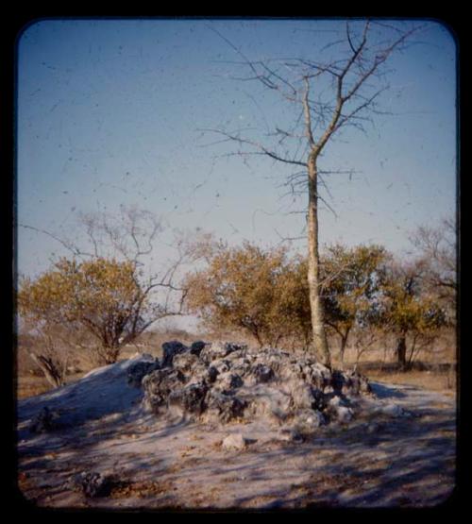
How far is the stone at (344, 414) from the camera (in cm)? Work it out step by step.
Edges: (336, 412), (353, 412)
Actual size ≈ 20.8 cm
Apparent size = 353 − 336 = 17 px
Focal length ≈ 400 px
Depth = focal length × actual size ÷ apparent size = 400 × 20.8 ÷ 17 = 489.4 cm
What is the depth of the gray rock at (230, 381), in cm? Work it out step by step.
Edges: (217, 381), (243, 381)
Actual size ≈ 32.9 cm
Apparent size = 243 − 217 = 26 px
Depth = focal length × actual size ÷ apparent size = 400 × 32.9 ÷ 26 = 506.2 cm
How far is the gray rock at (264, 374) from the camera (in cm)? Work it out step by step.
Edges: (252, 373), (273, 373)
Actual size ≈ 27.9 cm
Apparent size = 273 − 252 = 21 px
Depth = focal length × actual size ÷ apparent size = 400 × 27.9 ÷ 21 = 531.4 cm
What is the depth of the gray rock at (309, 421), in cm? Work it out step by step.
Edges: (293, 421), (325, 421)
Actual size ≈ 35.6 cm
Apparent size = 325 − 293 = 32 px
Depth = focal length × actual size ÷ apparent size = 400 × 35.6 ÷ 32 = 445.0 cm
